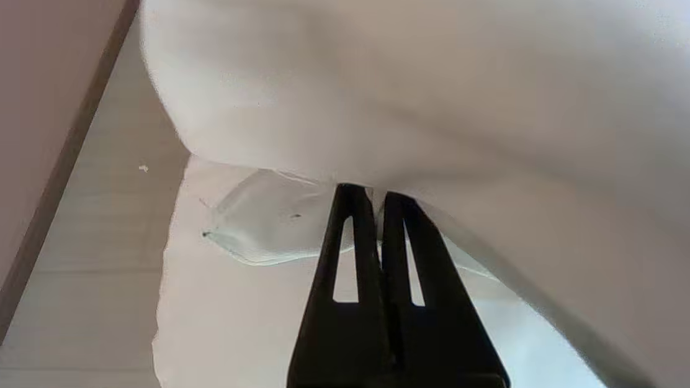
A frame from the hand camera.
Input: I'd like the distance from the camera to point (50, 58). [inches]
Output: 38.1 in.
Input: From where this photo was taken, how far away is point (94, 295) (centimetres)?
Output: 79.3 cm.
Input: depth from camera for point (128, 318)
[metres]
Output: 0.760 m.
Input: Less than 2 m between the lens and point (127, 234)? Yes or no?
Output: Yes.
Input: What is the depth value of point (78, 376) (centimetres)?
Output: 72.0 cm.
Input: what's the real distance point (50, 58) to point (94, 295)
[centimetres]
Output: 60.2 cm.
